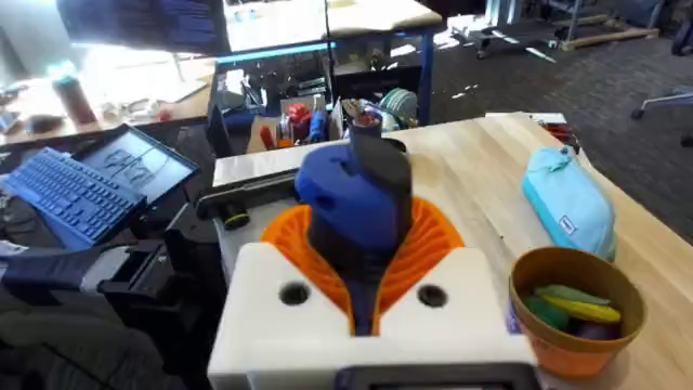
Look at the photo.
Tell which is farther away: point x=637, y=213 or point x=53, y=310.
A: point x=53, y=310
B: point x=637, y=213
B
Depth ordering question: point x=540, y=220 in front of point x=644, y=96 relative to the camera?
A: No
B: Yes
B
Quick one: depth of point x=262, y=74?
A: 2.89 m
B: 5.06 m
A
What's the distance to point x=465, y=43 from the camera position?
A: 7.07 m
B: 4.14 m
B
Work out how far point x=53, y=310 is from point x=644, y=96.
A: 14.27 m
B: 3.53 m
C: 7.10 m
B
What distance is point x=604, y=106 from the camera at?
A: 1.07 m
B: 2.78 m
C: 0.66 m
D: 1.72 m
B
